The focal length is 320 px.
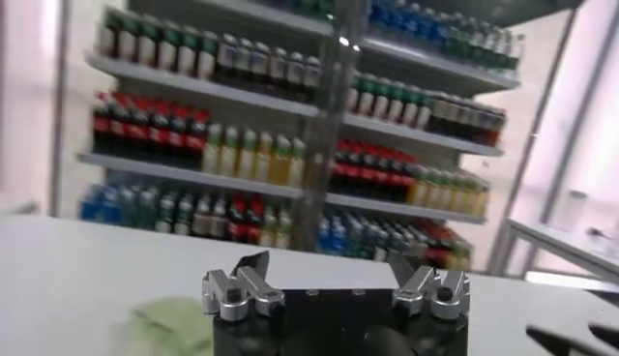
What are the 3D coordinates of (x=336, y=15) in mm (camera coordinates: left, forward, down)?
(-107, 1352, -698)

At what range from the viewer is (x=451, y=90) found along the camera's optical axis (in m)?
1.797

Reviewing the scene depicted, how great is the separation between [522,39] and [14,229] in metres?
1.984

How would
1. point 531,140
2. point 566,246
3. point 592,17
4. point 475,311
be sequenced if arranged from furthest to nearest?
point 592,17
point 531,140
point 566,246
point 475,311

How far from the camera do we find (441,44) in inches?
58.43

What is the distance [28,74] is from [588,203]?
391.6 cm

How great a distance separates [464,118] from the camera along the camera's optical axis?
5.067 feet

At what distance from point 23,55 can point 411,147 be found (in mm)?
2164

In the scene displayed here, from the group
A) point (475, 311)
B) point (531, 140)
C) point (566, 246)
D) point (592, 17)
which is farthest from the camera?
point (592, 17)

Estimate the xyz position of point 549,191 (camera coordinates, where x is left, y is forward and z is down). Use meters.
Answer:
(-1.876, 2.471, 0.091)

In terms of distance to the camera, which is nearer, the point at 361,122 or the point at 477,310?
the point at 477,310

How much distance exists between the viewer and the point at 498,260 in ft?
4.967

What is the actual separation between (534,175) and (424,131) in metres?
1.489

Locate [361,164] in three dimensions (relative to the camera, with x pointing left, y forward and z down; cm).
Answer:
(-23.2, 147.5, -6.7)

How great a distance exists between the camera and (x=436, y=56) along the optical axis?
1.489 meters

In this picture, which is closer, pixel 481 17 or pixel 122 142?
pixel 122 142

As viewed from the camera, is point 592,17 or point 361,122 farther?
point 592,17

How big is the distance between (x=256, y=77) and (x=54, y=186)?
2.786ft

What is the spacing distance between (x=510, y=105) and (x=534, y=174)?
669 mm

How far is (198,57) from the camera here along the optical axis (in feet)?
4.145

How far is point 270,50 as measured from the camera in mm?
1331

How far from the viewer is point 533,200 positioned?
2.479 metres

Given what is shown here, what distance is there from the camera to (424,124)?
4.945 feet
